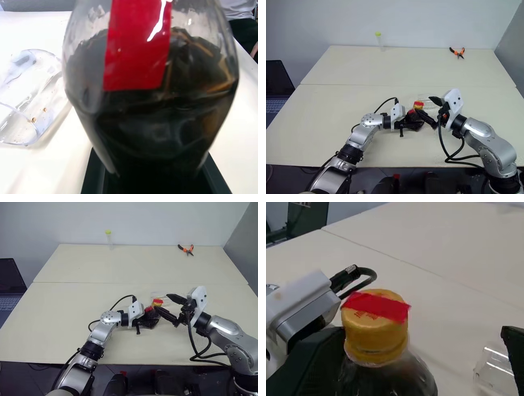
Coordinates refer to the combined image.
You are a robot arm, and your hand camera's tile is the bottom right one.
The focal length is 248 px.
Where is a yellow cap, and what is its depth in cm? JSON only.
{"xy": [374, 324], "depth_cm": 9.1}
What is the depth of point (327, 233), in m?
0.660
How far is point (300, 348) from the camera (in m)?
0.074
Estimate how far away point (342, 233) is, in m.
0.641
